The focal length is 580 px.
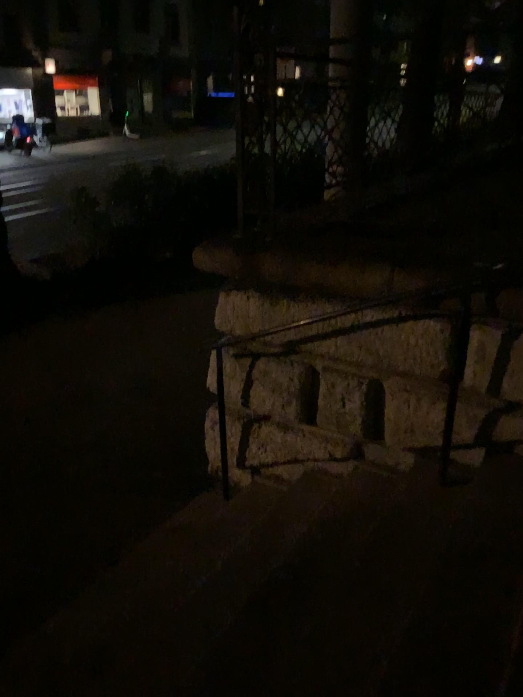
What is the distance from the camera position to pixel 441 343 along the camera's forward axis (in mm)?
2816

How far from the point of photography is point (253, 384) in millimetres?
3492

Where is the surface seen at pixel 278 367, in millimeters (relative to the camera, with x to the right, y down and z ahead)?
(102, 156, 3369)

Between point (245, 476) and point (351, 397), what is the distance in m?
1.01

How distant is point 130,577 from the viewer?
2984 mm

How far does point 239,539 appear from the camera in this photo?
298cm

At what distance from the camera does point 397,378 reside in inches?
118

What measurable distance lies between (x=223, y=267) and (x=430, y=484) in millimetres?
1601

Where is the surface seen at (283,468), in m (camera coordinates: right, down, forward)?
(0.14, 0.78, 3.56)

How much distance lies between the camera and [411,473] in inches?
119

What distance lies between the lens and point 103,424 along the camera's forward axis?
4461 mm

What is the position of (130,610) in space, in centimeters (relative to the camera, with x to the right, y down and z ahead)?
(-60, 125, 268)

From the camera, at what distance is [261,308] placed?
3316 mm

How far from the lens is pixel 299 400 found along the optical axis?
3371mm
